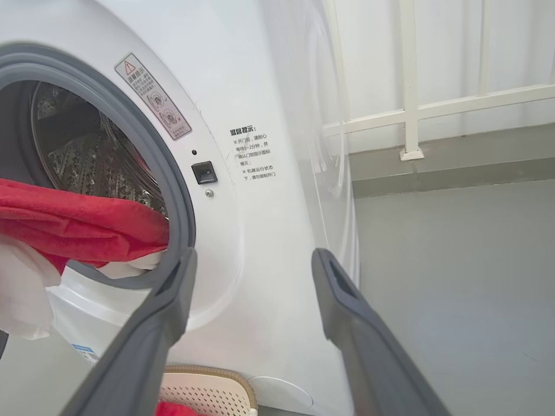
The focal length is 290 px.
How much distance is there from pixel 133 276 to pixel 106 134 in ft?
1.203

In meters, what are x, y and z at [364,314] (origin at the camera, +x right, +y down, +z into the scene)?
(0.021, 0.026, 0.073)

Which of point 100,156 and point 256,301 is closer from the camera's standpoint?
point 256,301

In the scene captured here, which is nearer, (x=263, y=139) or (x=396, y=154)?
(x=263, y=139)

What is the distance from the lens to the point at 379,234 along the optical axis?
781 millimetres

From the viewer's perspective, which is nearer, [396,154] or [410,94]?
[410,94]

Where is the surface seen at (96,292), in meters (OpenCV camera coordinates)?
(-0.291, 0.138, 0.435)

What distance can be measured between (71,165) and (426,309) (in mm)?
719

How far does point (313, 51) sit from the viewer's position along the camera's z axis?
12.33 inches

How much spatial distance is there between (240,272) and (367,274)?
17.70 inches

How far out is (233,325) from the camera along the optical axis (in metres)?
0.354

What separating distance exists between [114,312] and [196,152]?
0.349 metres

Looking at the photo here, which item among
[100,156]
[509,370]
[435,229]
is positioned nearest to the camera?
[509,370]

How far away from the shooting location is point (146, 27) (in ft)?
0.635

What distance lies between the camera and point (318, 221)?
0.913 feet

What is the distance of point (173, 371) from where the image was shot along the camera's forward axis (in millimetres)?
440

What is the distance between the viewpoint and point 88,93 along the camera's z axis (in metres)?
0.245

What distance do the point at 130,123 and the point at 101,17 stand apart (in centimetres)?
8.5

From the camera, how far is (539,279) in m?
0.580

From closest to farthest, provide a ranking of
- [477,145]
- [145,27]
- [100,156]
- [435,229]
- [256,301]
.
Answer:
[145,27], [256,301], [100,156], [435,229], [477,145]

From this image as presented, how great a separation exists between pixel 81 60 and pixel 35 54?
53 mm

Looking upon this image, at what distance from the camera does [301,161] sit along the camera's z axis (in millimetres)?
235

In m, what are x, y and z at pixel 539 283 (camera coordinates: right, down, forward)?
(0.492, 0.142, 0.574)
